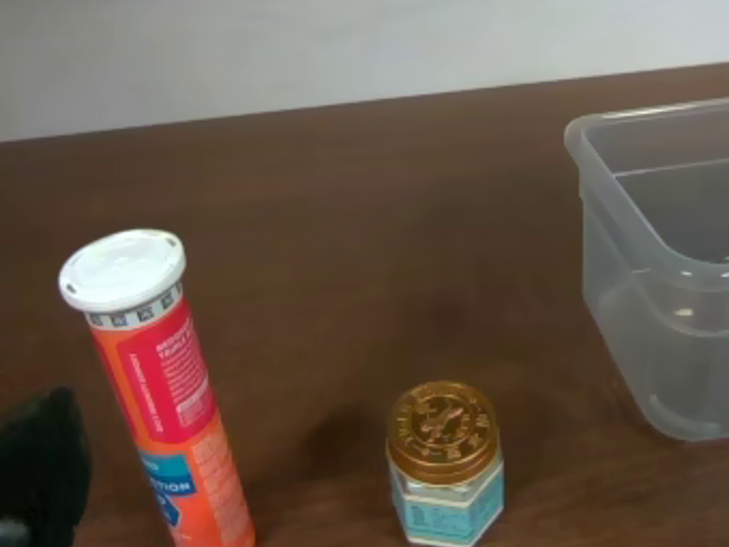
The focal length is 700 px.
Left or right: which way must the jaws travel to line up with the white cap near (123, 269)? Left, judging by the image.
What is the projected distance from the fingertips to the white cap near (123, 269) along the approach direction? About 9.4 centimeters.
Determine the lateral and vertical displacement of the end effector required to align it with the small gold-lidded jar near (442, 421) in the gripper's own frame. Move the gripper 0.6 centimeters right and 11.5 centimeters down.
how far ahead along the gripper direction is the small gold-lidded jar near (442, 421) About 11.2 centimeters, forward only.
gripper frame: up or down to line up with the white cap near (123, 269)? In the end effector's frame, pointing straight at the white cap near (123, 269) requires the gripper to move down.
